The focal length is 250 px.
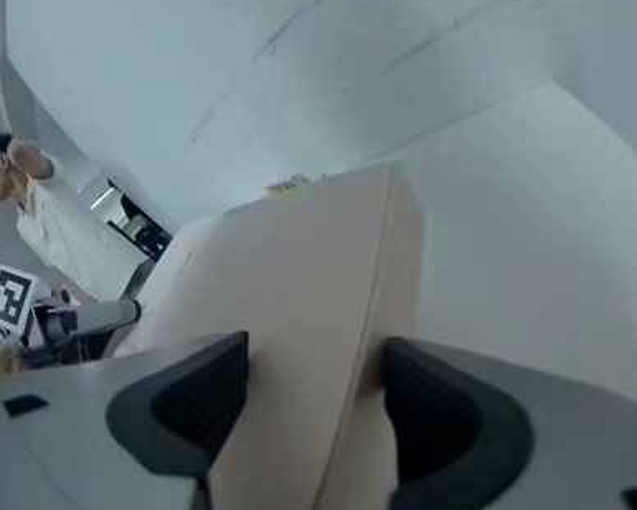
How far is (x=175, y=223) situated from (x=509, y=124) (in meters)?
1.16

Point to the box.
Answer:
(307, 268)

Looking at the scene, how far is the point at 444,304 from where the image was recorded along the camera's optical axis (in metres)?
0.23

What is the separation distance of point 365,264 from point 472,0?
1.266 feet

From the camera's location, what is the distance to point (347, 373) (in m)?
0.09

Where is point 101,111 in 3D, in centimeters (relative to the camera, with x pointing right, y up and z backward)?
(-72.5, 44.0, -57.4)

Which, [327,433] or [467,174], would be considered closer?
[327,433]

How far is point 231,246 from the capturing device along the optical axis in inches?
6.05

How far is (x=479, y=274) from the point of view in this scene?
0.711 ft

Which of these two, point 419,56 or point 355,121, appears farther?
point 355,121

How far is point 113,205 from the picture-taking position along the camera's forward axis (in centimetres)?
374.4

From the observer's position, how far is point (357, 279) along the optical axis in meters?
0.10

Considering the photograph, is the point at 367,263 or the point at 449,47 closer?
the point at 367,263

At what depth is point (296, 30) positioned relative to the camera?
296 mm

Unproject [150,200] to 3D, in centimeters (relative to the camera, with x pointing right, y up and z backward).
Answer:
(-71.1, 20.9, -91.7)

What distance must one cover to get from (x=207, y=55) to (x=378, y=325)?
55.2cm

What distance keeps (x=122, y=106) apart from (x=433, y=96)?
2.675 feet

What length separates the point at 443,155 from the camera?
0.33 metres
